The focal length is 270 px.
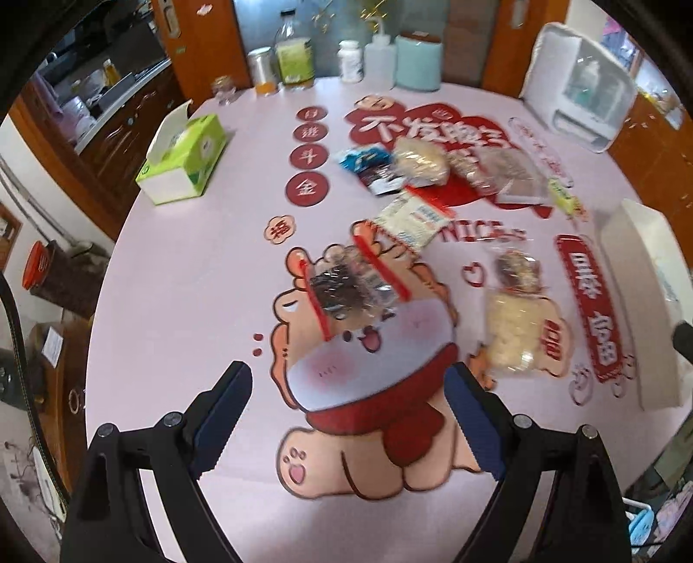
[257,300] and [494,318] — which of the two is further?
[257,300]

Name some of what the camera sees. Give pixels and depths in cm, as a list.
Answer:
- pale puffed-rice pack (513, 333): 19.7 cm
- green tissue box (186, 160): 25.5 cm

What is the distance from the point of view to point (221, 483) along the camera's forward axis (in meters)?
0.174

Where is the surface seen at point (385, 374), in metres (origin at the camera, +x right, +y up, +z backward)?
(0.034, -0.068, -0.214)

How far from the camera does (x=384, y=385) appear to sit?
21.0 centimetres

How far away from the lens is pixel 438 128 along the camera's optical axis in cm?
35.6

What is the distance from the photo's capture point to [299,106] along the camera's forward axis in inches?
15.53

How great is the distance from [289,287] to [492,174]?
0.298m

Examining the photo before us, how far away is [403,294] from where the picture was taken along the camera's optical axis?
0.794 ft

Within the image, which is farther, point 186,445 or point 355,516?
point 355,516

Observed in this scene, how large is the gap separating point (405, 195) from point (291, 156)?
0.561 ft

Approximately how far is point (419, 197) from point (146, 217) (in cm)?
37.6

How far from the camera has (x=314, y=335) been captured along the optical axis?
229 mm

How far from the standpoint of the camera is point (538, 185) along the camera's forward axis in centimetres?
25.3

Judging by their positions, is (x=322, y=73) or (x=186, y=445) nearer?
(x=186, y=445)

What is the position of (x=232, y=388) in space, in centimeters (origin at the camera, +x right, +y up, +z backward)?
(-4.3, -3.7, -9.2)

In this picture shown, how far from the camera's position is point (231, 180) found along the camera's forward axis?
31.4cm

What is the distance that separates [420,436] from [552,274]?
239mm
